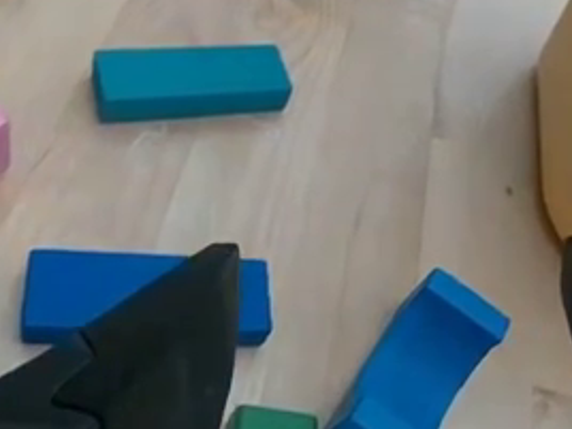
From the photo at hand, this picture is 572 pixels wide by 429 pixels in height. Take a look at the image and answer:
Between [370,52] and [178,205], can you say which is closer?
[178,205]

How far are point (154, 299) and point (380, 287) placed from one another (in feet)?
0.556

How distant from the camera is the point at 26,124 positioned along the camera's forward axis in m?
0.242

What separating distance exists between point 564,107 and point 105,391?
0.836 feet

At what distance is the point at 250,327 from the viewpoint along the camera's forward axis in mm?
212

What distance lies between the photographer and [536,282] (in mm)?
268

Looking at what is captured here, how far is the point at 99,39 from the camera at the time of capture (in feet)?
0.886

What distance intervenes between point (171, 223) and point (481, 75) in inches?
6.75

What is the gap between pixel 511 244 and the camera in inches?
10.77

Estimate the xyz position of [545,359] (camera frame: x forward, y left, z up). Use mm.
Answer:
(250, -94, -52)

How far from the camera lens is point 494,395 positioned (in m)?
0.238

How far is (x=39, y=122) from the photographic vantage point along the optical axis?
0.802 ft

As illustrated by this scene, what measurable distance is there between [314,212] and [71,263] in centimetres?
8.9

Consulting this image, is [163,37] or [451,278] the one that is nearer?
[451,278]

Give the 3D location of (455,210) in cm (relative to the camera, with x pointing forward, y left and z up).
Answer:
(27.5, -6.8, 0.2)

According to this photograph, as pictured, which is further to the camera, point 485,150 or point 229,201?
point 485,150

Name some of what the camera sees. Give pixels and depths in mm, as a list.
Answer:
- blue arch block (404, 383): 219 mm

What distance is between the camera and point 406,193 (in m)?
0.273
